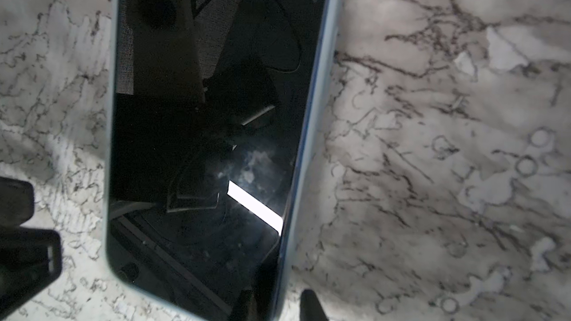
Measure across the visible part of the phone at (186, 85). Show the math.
Physical size ≈ 7.5 cm
Edge pixels: (110, 73), (322, 109)
Size in the image = sqrt((322 - 110)^2 + (109 - 73)^2) = 215 px
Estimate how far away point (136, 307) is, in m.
0.131
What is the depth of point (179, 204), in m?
0.112
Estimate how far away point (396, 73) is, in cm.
9.0
